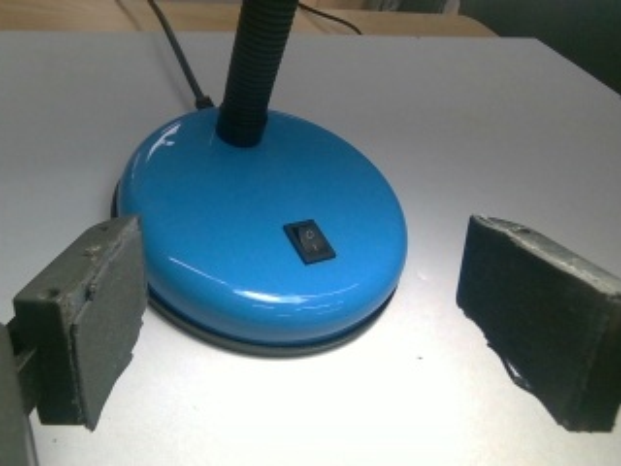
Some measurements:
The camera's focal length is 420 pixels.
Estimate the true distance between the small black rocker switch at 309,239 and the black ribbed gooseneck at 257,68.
7.8 centimeters
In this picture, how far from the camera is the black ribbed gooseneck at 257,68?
18.3 centimeters
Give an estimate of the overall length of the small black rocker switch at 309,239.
2.0 centimeters
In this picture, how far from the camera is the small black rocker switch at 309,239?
17.6 centimeters
